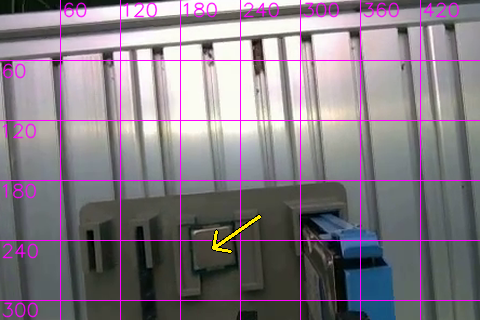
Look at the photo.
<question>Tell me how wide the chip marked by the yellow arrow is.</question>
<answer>About 3.2 cm</answer>
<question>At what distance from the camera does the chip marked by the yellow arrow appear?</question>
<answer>About 32.3 cm</answer>
